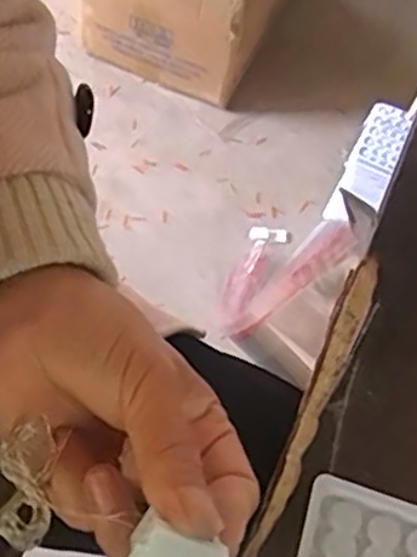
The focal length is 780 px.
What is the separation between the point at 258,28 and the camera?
1292 millimetres

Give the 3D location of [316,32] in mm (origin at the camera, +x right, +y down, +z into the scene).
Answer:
(206, -472, 1496)

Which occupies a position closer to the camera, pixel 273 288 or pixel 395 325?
pixel 395 325

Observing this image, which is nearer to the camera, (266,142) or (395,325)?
(395,325)

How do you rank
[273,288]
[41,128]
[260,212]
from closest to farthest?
[41,128] < [273,288] < [260,212]

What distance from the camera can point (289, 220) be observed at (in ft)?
3.945

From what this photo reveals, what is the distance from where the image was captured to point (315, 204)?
3.981ft

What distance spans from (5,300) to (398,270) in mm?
193

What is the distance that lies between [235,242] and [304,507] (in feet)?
2.859

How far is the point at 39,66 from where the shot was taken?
1.180 ft

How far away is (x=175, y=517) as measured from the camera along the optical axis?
23.9 cm

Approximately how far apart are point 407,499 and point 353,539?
0.028 meters

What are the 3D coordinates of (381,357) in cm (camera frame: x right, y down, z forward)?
(7.7, 3.5, 36.0)

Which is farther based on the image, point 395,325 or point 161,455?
point 395,325

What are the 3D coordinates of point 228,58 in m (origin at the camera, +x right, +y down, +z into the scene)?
(0.029, -0.329, 1.159)

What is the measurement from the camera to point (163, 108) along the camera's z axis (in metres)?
1.309

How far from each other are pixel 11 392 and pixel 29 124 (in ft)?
0.408

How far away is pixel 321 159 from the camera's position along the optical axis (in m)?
1.259

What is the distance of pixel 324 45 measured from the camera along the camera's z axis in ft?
4.866

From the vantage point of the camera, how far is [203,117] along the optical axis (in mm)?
1288

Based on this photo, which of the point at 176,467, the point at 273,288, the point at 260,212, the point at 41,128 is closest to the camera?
the point at 176,467

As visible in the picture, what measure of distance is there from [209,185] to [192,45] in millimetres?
220

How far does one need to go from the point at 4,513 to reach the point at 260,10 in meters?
1.166
